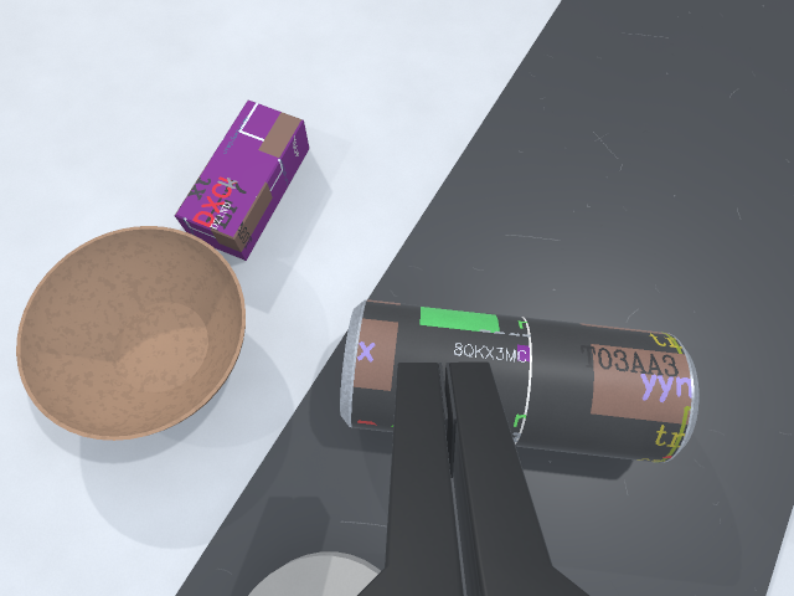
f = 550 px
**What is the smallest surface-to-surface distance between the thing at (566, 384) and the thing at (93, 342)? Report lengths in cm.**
4

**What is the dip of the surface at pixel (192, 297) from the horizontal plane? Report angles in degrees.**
43

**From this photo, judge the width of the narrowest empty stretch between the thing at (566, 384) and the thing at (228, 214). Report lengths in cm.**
7

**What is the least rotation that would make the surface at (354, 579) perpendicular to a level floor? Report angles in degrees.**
90

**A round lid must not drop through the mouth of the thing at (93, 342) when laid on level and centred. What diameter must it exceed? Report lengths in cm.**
9

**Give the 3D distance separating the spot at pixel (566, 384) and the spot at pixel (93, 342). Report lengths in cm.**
21

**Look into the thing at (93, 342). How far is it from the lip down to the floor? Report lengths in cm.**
3

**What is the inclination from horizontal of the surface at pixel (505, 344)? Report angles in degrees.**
16

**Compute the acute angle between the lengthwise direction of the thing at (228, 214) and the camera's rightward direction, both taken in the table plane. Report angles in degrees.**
67

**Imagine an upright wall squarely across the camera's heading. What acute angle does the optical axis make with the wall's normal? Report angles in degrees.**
70

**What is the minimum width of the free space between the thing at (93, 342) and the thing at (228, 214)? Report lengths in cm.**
1

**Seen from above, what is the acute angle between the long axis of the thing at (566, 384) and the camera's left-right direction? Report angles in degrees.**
6

